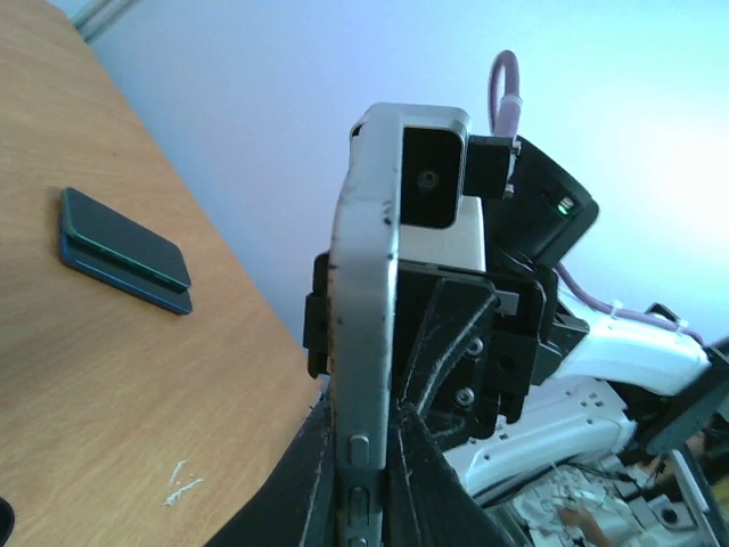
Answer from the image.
Less than 300 millimeters from the camera: is that where the point at (418, 107) is? Write 1 for yes and 0 for no.
1
How far off is the point at (615, 101) from whoever took this picture? [mm] Leave out the unit.
660
I'm trying to figure out if the point at (78, 321) or the point at (240, 70) is closer to the camera. Which?
point at (78, 321)
Guess how far the point at (467, 353) is from the lens. [mm] Leave out the unit.
162
How far off is the point at (601, 237) from the point at (418, 107)? [mm] Leave out the unit.
631
For the log: distance between the point at (78, 321) and the point at (416, 48)? [mm] Leave out the unit.
590
Estimate the distance that separates the point at (467, 353) and the point at (240, 70). [mm] Leave out the unit.
691
